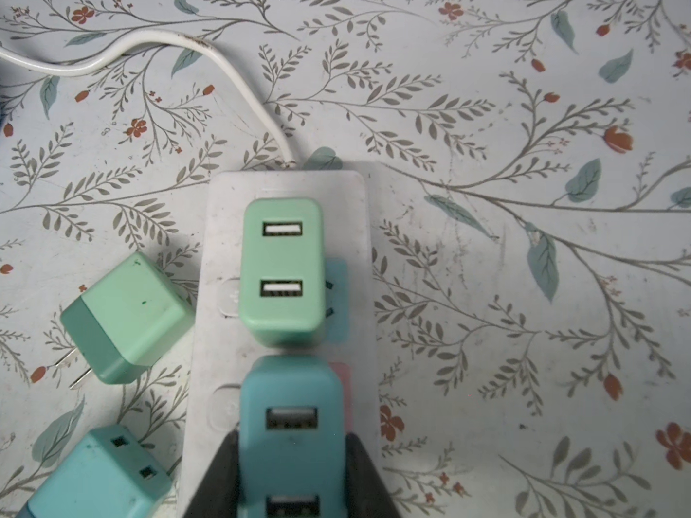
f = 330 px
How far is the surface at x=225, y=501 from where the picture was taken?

6.6 cm

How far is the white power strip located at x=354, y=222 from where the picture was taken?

15.1 cm

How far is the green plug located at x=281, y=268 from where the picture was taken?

9.5 cm

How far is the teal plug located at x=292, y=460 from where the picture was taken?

7.5 cm

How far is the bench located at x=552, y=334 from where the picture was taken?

18.0 cm

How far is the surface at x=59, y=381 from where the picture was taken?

14.4 cm

